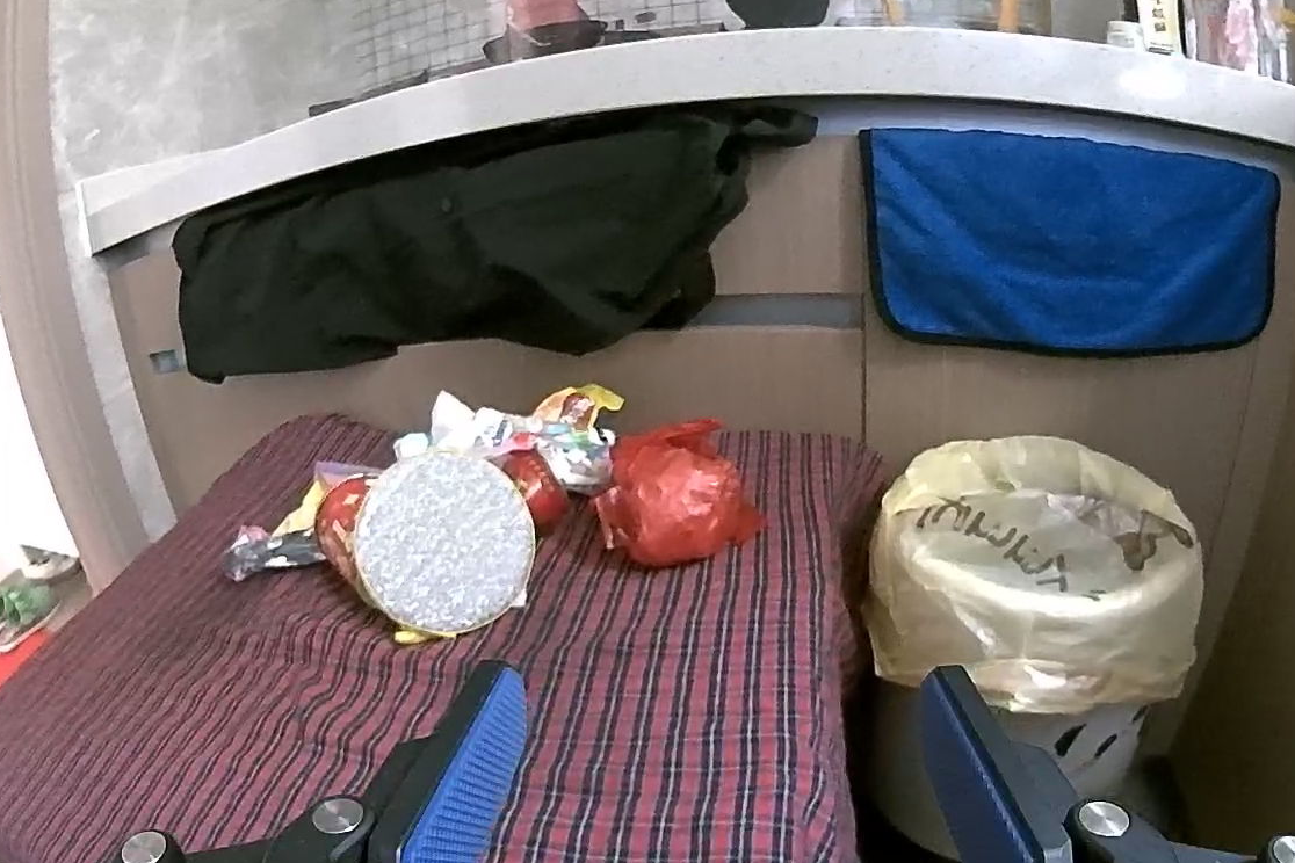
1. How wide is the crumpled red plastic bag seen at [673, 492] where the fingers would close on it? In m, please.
roughly 0.090 m
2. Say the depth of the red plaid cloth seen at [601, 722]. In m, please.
roughly 0.318 m
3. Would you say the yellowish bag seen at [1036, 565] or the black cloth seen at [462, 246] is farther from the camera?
the black cloth
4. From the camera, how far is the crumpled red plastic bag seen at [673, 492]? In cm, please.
roughly 41.4 cm
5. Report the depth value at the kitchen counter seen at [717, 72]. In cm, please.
roughly 44.6 cm
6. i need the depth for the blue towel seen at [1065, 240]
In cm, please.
roughly 46.3 cm
